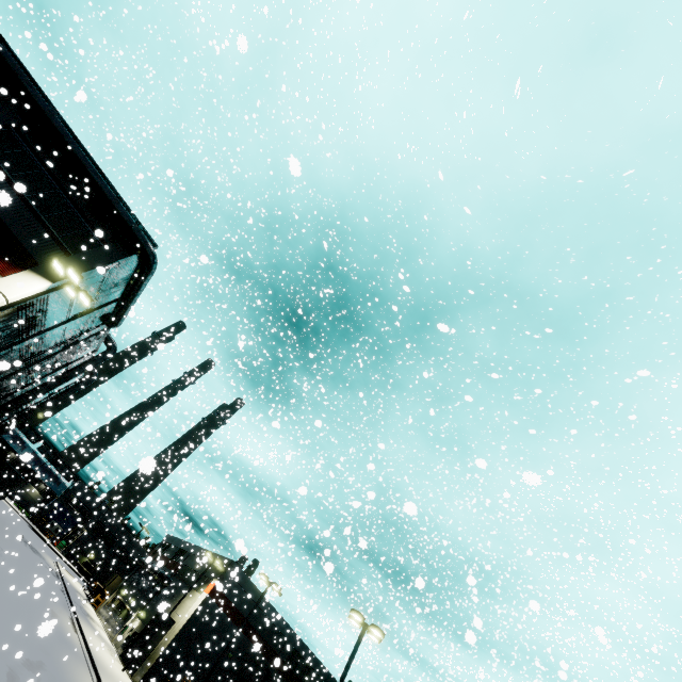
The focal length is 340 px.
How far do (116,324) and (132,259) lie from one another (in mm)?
9116

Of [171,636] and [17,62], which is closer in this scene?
[17,62]

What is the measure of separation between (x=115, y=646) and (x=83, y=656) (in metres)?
16.1

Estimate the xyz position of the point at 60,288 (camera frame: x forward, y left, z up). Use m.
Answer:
(15.93, 13.12, 2.46)

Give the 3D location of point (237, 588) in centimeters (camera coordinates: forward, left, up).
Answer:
(3538, 1078, -2570)

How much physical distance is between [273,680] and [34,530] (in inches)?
2160

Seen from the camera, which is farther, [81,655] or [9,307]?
[81,655]

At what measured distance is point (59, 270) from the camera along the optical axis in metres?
16.3

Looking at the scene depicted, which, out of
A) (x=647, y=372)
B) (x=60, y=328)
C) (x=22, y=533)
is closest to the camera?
(x=647, y=372)

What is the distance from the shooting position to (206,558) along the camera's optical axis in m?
7.54

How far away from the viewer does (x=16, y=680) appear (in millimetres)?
13188

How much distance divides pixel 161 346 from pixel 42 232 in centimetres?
1767

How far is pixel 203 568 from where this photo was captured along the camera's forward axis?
1505 inches

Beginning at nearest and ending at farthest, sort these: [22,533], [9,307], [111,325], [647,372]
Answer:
[647,372], [9,307], [111,325], [22,533]

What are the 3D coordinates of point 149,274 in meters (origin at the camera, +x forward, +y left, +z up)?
(19.91, 11.17, 3.89)

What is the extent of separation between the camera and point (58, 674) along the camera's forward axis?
1720 centimetres

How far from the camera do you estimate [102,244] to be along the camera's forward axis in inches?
731

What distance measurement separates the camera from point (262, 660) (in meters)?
35.1

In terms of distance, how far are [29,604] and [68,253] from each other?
23631 millimetres

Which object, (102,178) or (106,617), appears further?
(106,617)

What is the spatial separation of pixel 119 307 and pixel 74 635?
25347 millimetres

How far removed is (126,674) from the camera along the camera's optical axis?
28547 mm

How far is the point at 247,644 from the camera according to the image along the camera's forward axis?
34.6 m
